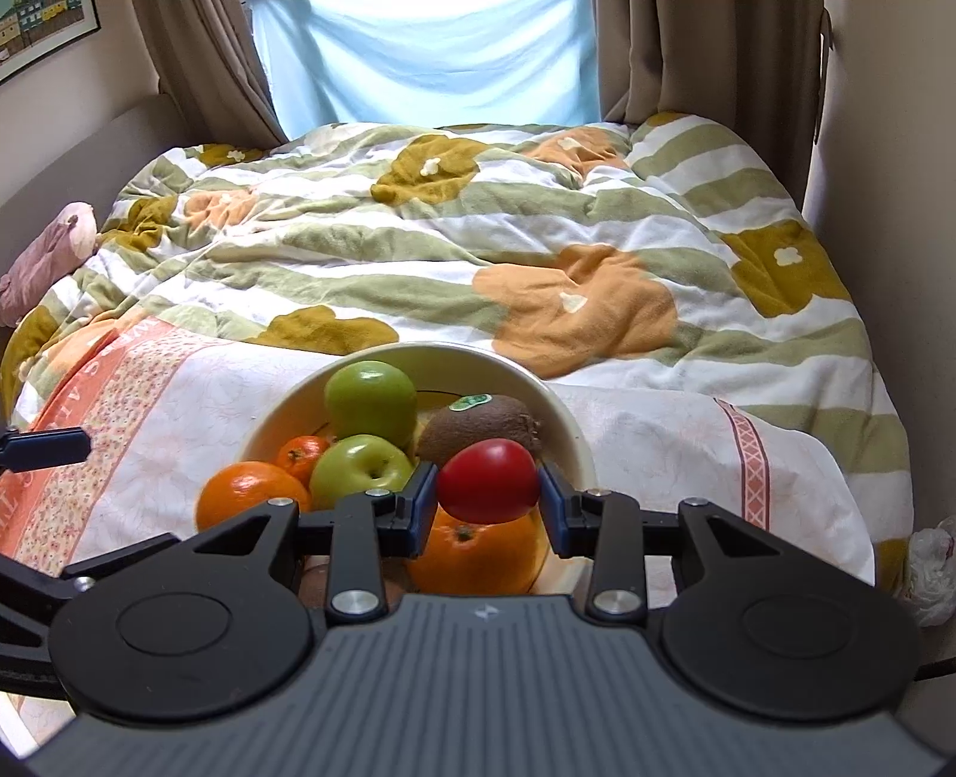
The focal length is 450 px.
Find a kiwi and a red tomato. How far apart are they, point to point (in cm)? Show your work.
Kiwi: pixel (478, 422), depth ≈ 21.5 cm
Red tomato: pixel (487, 488), depth ≈ 12.9 cm
Gap in the image plane ≈ 1.0 cm
Depth gap = 21.5 - 12.9 = 8.6 cm
Total distance = sqrt(gap in the image plane^2 + depth gap^2) = sqrt(1.0^2 + 8.6^2) = 8.7 cm
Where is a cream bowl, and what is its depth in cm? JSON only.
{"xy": [574, 431], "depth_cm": 21.8}
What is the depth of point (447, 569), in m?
0.169
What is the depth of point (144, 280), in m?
0.833
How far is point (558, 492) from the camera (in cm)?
11.0
